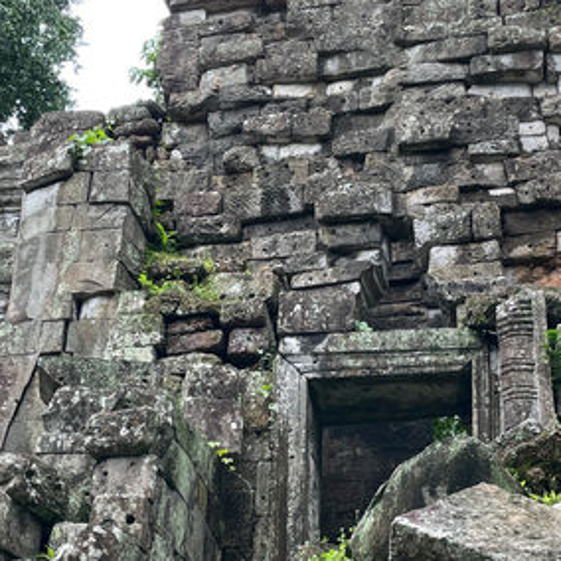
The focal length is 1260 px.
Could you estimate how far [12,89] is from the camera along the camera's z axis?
2093cm

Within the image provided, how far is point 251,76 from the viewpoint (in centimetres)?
1239

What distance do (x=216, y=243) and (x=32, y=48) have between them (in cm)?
1083

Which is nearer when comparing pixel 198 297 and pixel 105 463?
pixel 105 463

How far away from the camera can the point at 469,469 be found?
5439 millimetres

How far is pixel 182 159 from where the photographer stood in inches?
478

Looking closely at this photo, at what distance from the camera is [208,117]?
12.3 metres

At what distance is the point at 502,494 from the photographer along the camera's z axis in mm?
4658

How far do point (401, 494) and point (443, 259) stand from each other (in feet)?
18.1

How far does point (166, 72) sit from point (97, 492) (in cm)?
616

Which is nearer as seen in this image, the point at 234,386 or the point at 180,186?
the point at 234,386

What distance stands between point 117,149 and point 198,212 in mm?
899

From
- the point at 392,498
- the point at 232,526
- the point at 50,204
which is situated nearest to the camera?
the point at 392,498

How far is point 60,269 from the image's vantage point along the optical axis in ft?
35.4

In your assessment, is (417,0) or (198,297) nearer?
(198,297)

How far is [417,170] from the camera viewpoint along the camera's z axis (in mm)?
11336

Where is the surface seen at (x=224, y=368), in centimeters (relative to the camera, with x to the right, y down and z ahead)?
(-44, 68, 976)

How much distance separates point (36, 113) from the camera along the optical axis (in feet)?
69.6

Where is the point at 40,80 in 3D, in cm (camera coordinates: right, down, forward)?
(-390, -324, 2116)

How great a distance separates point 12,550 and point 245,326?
3712mm

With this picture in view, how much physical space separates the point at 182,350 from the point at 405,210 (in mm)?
2389

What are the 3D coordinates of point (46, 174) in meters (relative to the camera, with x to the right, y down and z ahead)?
(-2.04, -0.91, 11.26)

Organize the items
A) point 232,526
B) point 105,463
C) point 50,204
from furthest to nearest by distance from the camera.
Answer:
point 50,204
point 232,526
point 105,463
